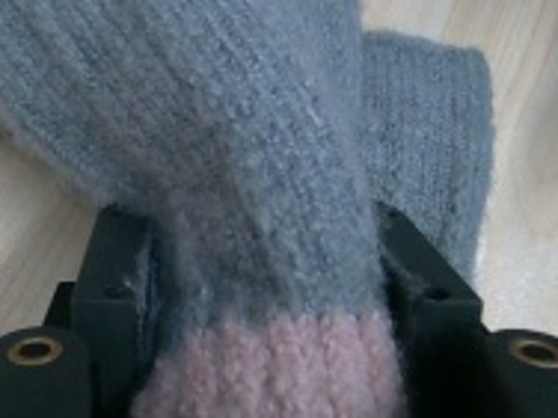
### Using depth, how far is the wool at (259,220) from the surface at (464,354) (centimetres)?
2.8 cm

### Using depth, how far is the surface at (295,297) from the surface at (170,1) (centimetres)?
4.1 cm

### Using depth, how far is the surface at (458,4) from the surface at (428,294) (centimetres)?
10.2 cm

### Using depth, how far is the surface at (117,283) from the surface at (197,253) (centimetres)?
1.1 cm

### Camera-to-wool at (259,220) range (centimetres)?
7.9 cm

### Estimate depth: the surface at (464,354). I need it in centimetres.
7.8 cm

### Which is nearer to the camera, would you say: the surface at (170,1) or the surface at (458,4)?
The surface at (170,1)

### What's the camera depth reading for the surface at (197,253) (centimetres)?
8.2 cm

